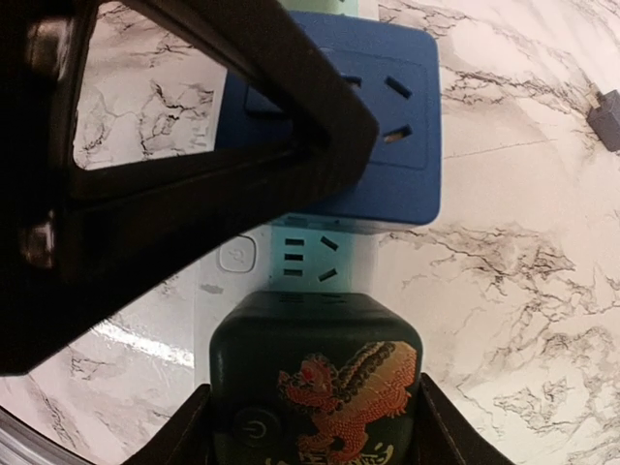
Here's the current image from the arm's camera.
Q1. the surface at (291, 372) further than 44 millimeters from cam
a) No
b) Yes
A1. b)

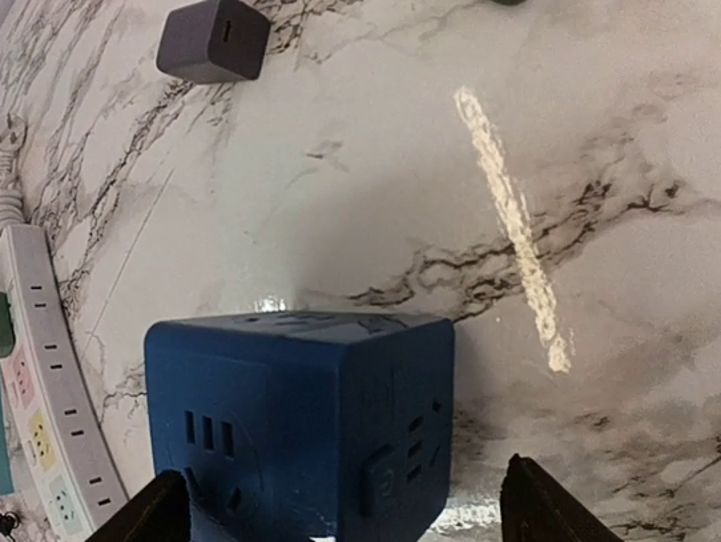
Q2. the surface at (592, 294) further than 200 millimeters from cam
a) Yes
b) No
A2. b)

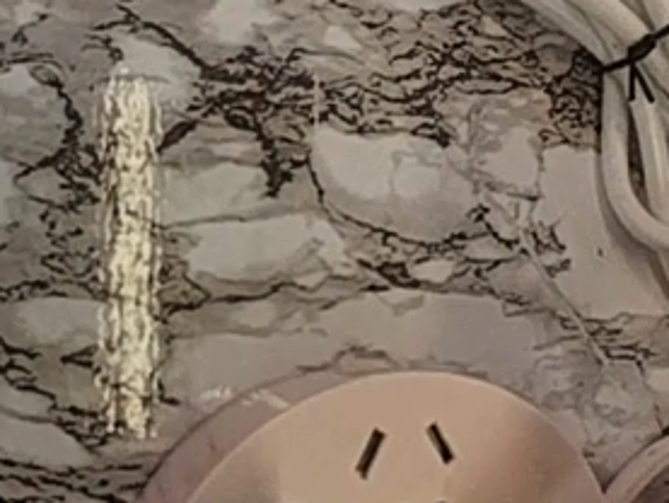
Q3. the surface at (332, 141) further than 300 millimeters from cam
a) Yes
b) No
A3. b)

